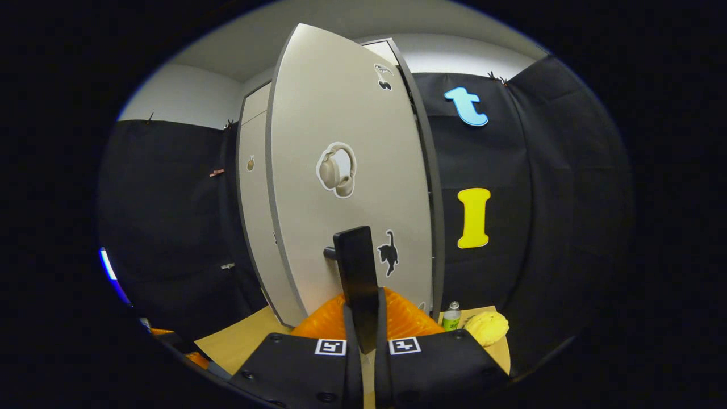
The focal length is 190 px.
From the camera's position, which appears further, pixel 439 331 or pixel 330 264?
pixel 330 264

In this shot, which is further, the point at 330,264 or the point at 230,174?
the point at 230,174

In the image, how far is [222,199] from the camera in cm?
79.4

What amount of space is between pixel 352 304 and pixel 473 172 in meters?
0.651

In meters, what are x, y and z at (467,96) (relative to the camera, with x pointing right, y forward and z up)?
(0.430, 0.533, 0.538)

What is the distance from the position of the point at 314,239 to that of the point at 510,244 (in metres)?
0.777

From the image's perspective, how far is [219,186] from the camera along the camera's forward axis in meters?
0.791

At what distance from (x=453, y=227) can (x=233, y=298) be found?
4.354 feet

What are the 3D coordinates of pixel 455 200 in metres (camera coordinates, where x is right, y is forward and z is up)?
(0.315, 0.580, 0.033)

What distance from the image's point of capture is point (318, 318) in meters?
0.091

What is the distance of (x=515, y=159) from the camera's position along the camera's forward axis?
0.526 meters

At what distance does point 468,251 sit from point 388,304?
1.991 ft

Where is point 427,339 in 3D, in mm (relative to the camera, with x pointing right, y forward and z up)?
(29, 59, -68)

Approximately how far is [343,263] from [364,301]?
38mm

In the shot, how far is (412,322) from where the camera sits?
0.083 m

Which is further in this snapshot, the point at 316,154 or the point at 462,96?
the point at 462,96

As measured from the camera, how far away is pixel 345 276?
0.356ft

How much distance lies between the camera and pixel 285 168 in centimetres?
12.5

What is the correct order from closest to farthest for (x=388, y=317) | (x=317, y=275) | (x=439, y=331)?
(x=439, y=331)
(x=388, y=317)
(x=317, y=275)

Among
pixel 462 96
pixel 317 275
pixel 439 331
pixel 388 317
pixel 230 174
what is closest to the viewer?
pixel 439 331

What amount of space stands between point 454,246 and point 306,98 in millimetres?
648

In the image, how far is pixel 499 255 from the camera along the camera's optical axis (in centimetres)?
56.7

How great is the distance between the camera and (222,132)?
79.7 centimetres
